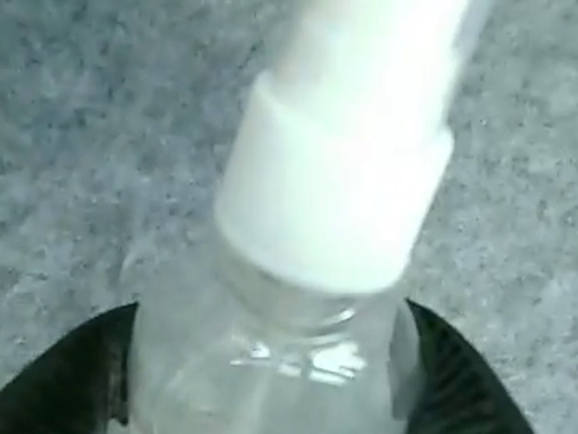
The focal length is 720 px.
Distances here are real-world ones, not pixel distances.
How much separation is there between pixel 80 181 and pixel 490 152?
93 millimetres

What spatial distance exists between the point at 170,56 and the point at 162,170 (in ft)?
0.081

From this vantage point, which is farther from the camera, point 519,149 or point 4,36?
point 519,149

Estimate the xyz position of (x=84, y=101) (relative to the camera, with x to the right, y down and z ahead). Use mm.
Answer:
(-44, -25, 151)

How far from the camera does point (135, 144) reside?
6.08 inches

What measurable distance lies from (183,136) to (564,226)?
9.2 cm

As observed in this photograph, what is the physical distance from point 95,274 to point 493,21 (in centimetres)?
10.6

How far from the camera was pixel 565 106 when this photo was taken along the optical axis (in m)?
0.171

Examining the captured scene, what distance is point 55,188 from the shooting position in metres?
0.153

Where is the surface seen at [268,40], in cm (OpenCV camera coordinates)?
(-0.5, -3.8, 15.6)

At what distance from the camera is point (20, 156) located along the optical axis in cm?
15.0

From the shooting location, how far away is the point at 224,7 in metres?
0.153

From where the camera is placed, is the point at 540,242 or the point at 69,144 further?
the point at 540,242

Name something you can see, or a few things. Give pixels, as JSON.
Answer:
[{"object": "held bottle", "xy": [256, 433]}]

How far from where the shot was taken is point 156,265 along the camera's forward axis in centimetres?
15.9

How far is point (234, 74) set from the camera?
15.6cm

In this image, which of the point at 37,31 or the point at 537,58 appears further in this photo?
the point at 537,58

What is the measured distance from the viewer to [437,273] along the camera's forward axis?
0.563 feet
